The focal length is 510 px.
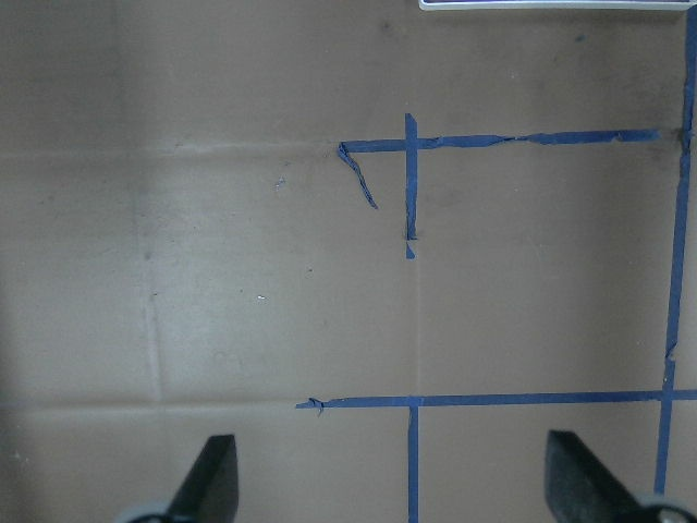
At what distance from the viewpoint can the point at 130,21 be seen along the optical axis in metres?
0.436

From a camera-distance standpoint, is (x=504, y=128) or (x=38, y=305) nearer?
(x=504, y=128)

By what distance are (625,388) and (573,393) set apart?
4.9 cm

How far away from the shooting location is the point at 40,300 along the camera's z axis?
18.92 inches

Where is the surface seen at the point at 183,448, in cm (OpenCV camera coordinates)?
(-16.6, 18.5, 50.3)

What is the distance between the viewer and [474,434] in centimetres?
49.1

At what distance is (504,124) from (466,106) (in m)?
0.037

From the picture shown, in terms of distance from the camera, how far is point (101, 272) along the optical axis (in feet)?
1.557

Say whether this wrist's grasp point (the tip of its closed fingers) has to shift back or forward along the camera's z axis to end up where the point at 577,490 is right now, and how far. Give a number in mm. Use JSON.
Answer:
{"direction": "back", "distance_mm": 36}

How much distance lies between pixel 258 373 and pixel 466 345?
0.200 meters

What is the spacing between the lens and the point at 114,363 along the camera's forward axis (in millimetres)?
489

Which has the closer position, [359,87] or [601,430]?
[359,87]

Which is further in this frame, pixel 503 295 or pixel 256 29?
pixel 503 295

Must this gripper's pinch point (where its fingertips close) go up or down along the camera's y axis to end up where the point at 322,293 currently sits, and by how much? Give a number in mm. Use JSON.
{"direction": "up", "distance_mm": 28}

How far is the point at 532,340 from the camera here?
47.4cm

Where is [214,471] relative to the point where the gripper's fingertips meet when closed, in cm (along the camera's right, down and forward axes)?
(-4.5, -0.6, -3.6)

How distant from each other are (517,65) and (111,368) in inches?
18.37

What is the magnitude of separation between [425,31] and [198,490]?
414 mm

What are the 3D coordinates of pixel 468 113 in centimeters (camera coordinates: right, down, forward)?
(10.3, -12.9, 44.2)

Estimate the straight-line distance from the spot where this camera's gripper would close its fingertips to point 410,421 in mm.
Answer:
347

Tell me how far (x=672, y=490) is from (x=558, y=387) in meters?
0.161

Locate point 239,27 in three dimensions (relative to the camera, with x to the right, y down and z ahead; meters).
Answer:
(-0.096, -0.201, 0.435)

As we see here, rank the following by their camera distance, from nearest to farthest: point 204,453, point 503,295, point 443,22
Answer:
1. point 204,453
2. point 443,22
3. point 503,295

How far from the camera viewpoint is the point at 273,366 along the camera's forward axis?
48.6 centimetres

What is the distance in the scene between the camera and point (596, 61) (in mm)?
432

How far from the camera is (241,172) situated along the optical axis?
45.6cm

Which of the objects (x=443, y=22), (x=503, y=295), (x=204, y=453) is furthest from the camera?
(x=503, y=295)
